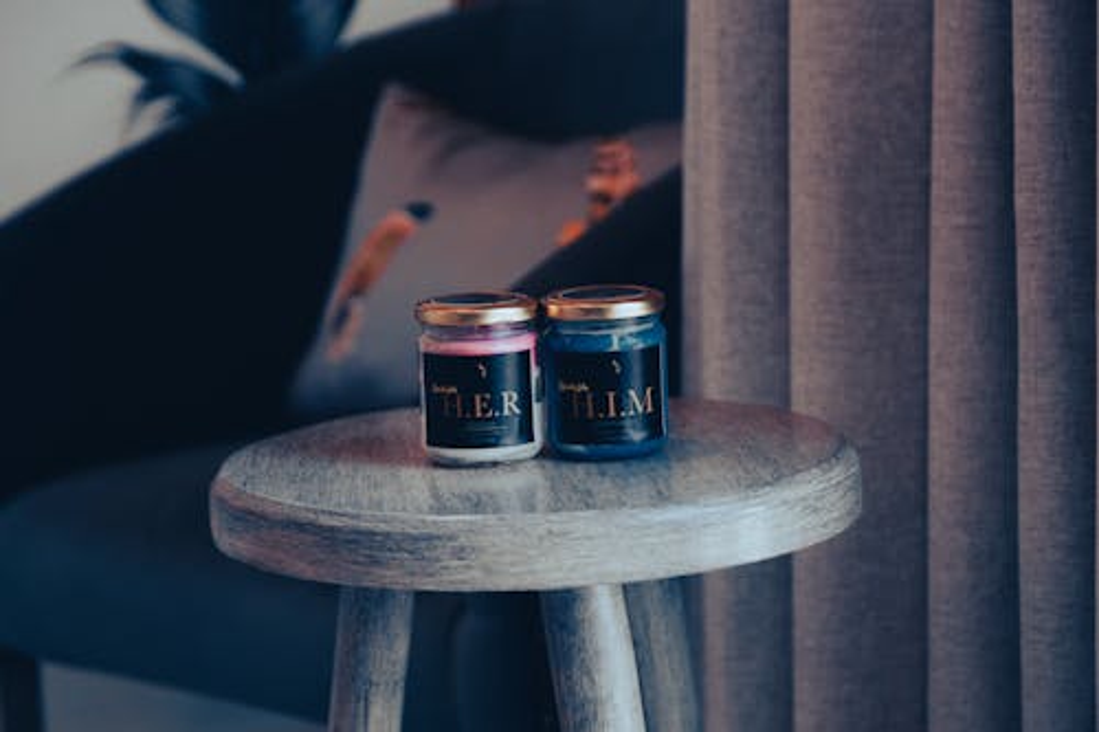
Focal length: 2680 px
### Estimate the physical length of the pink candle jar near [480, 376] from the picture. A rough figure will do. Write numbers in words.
Nine centimetres

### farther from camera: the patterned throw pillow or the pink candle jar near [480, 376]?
The patterned throw pillow

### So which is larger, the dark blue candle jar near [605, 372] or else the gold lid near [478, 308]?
The dark blue candle jar

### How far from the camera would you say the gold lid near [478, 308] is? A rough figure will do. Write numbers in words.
One hundred forty-six centimetres

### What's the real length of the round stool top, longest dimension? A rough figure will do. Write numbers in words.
Thirty-four centimetres

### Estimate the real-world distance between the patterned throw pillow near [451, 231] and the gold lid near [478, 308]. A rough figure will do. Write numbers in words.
Sixty-seven centimetres

